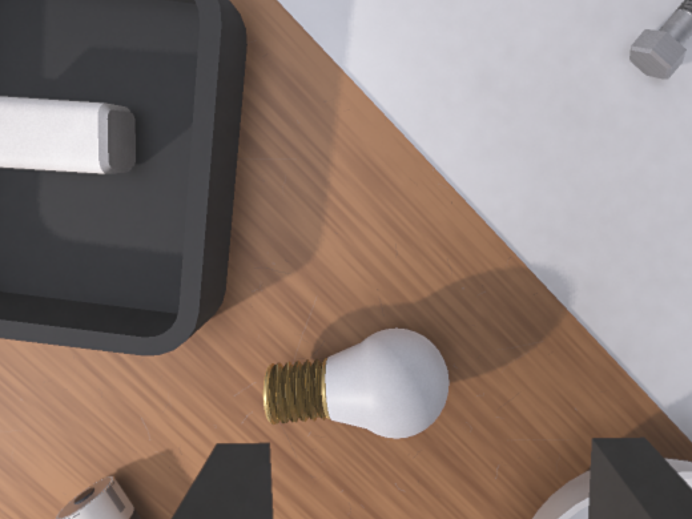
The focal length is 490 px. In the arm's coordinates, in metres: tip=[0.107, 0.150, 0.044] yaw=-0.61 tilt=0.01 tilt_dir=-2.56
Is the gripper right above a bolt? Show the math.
Bolt: pixel (670, 40)
Where the gripper would land: (414, 353)
Error right in the picture ≈ 0.103 m
Error up in the picture ≈ 0.123 m
Picture right, in the arm's axes = (cos(yaw), sin(yaw)) = (cos(-0.61), sin(-0.61)) = (0.820, -0.573)
Picture up, in the arm's axes = (-sin(yaw), cos(yaw)) = (0.573, 0.820)
Move = error right × picture right + error up × picture up = 0.103 × (0.820, -0.573) + 0.123 × (0.573, 0.820) = (0.155, 0.042) m
New position = tip + move = (0.107, 0.150) + (0.155, 0.042) = (0.262, 0.192) m
Length of the move = √(0.155² + 0.042²) = 0.161 m
Lined up (within 0.02 m)? 0.161 ≥ 0.02, so no
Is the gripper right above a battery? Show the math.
Battery: pixel (103, 518)
Where the gripper would land: (414, 353)
Error right in the picture ≈ -0.139 m
Error up in the picture ≈ -0.082 m
Picture right, in the arm's axes = (cos(yaw), sin(yaw)) = (cos(-0.61), sin(-0.61)) = (0.820, -0.573)
Picture up, in the arm's axes = (-sin(yaw), cos(yaw)) = (0.573, 0.820)
Move = error right × picture right + error up × picture up = -0.139 × (0.820, -0.573) + (-0.082) × (0.573, 0.820) = (-0.161, 0.012) m
New position = tip + move = (0.107, 0.150) + (-0.161, 0.012) = (-0.054, 0.162) m
Length of the move = √((-0.161)² + 0.012²) = 0.161 m
Lined up (within 0.02 m)? 0.161 ≥ 0.02, so no
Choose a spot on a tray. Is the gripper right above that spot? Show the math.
Tray: pixel (99, 226)
Where the gripper would land: (414, 353)
Error right in the picture ≈ -0.140 m
Error up in the picture ≈ 0.049 m
Picture right, in the arm's axes = (cos(yaw), sin(yaw)) = (cos(-0.61), sin(-0.61)) = (0.820, -0.573)
Picture up, in the arm's axes = (-sin(yaw), cos(yaw)) = (0.573, 0.820)
Move = error right × picture right + error up × picture up = -0.140 × (0.820, -0.573) + 0.049 × (0.573, 0.820) = (-0.087, 0.120) m
New position = tip + move = (0.107, 0.150) + (-0.087, 0.120) = (0.020, 0.270) m
Length of the move = √((-0.087)² + 0.120²) = 0.148 m
Lined up (within 0.02 m)? 0.148 ≥ 0.02, so no
